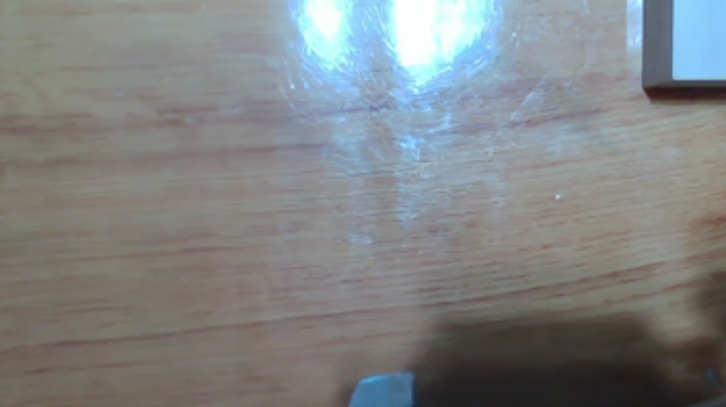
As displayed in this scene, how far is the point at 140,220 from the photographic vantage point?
437mm

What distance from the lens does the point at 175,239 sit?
436mm

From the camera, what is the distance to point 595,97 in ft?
1.374

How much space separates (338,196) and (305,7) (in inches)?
3.46

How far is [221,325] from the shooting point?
1.434 ft

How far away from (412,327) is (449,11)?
5.77 inches

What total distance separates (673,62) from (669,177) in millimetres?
69

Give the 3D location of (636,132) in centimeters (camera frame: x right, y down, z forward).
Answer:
(12.5, -3.2, 41.8)

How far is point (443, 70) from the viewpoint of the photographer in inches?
16.65

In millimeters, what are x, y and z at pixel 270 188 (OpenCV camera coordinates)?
(-42, -7, 432)

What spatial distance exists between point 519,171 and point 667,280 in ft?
0.277

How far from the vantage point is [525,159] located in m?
0.423

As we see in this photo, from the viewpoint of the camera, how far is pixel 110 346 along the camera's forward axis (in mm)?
442

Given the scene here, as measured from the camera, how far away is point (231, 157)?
43.2 cm

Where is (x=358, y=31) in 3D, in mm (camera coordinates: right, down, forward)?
(-2, -79, 424)

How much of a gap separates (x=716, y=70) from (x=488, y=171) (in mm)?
110

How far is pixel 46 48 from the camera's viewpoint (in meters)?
0.434

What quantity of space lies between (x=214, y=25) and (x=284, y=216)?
0.093 m
